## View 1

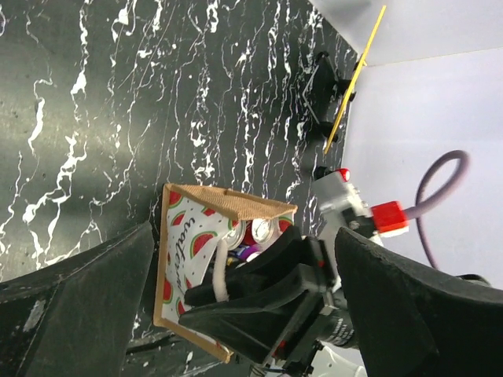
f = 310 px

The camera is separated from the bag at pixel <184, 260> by 16 inches.
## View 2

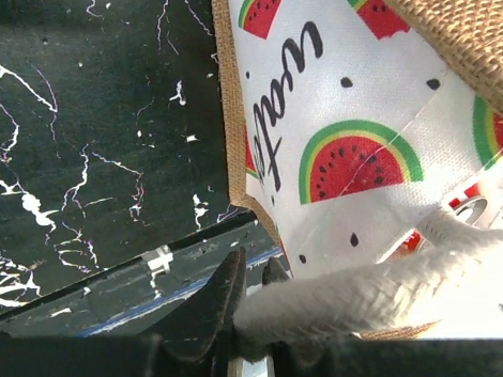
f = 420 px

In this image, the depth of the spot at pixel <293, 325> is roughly 3 inches.
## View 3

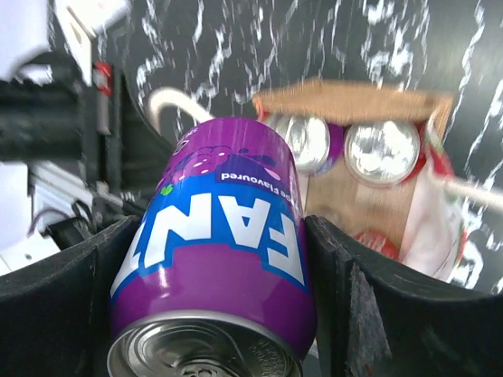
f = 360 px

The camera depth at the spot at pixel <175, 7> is 19 inches.
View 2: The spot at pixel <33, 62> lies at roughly 7 inches from the camera.
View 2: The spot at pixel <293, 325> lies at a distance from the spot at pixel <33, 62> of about 6 inches.
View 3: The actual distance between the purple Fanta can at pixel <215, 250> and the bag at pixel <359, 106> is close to 8 inches.
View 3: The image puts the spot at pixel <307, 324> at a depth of 4 inches.
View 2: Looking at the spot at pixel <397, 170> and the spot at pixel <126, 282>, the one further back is the spot at pixel <126, 282>.
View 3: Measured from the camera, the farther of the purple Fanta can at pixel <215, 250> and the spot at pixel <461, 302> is the purple Fanta can at pixel <215, 250>.
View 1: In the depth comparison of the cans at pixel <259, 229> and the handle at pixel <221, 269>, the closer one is the handle.
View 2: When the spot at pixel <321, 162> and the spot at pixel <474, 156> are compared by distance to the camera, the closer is the spot at pixel <474, 156>.
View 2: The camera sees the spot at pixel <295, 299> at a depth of 3 inches.
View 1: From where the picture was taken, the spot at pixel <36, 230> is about 14 inches away.
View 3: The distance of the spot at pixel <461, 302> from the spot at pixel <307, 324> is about 2 inches.
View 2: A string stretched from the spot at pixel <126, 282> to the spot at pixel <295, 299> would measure 11 inches.
